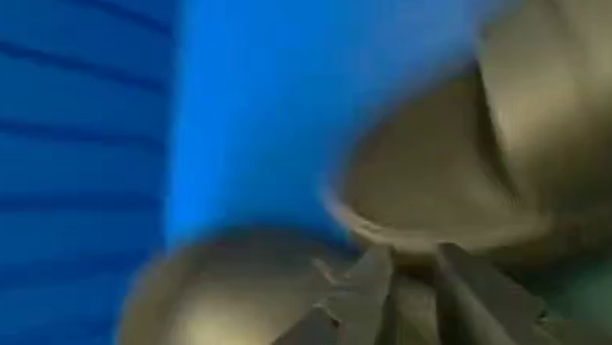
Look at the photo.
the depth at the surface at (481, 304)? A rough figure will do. 7 cm.
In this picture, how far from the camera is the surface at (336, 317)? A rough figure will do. 7 cm.
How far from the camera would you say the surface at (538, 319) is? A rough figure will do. 7 cm.
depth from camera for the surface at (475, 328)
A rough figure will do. 7 cm.
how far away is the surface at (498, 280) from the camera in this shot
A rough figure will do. 8 cm.
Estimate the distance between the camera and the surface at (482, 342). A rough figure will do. 7 cm.
